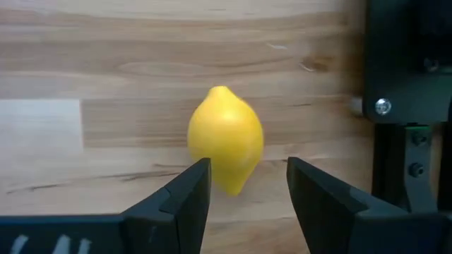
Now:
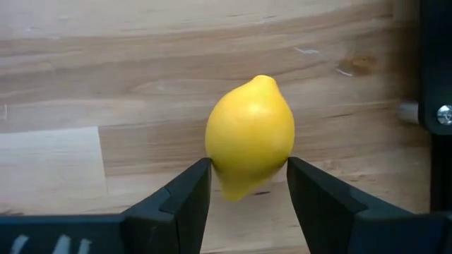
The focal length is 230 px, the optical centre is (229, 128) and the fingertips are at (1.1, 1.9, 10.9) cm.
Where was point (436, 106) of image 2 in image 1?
[375, 99]
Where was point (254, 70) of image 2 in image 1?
[231, 60]
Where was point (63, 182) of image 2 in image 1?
[40, 151]
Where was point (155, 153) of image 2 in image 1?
[137, 128]
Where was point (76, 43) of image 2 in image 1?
[66, 19]
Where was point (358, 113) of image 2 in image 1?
[317, 104]
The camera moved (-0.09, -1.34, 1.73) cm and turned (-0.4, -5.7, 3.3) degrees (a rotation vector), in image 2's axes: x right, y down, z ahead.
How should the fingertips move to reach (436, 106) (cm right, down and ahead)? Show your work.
Same point in image 1: (375, 99)
Lens distortion: small
With the camera's turn undone = (375, 99) rotated by (0.4, 5.7, -3.3) degrees = (407, 86)
Shift in x = 407 - 436 = -29 px
Pixels from centre = 407 - 229 = 178 px
Depth = (focal length * move right - pixels from centre * move ahead) / shift = (230 * (-0.09) - 178 * 1.73) / (-29) = (-20.7 - 307.94) / (-29) = -328.64 / (-29) = 11.3 cm
Right of the camera = (x - centre x) * depth / focal length = (436 - 229) * 11.3 / 230 = 10.2 cm
Down from the camera = (y - centre y) * depth / focal length = (106 - 128) * 11.3 / 230 = -1.1 cm
From the fingertips = (right, down, depth) - fingertips = (10.2, -1.1, 11.3) - (1.1, 1.9, 10.9) = (9.1, -3.0, 0.4) cm
Between the fingers? no
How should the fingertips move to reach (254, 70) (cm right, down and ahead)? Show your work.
Same point in image 1: (231, 60)
Lens distortion: small
With the camera's turn undone = (231, 60) rotated by (0.4, 5.7, -3.3) degrees = (250, 57)
Shift in y = 57 - 70 = -13 px
Pixels from centre = 57 - 128 = -71 px
Depth = (focal length * move down - pixels from centre * move ahead) / shift = (230 * (-1.34) - (-71) * 1.73) / (-13) = (-308.2 - (-122.83)) / (-13) = -185.37 / (-13) = 14.3 cm
Right of the camera = (x - centre x) * depth / focal length = (254 - 229) * 14.3 / 230 = 1.6 cm
Down from the camera = (y - centre y) * depth / focal length = (70 - 128) * 14.3 / 230 = -3.6 cm
From the fingertips = (right, down, depth) - fingertips = (1.6, -3.6, 14.3) - (1.1, 1.9, 10.9) = (0.5, -5.5, 3.4) cm
Between the fingers? no
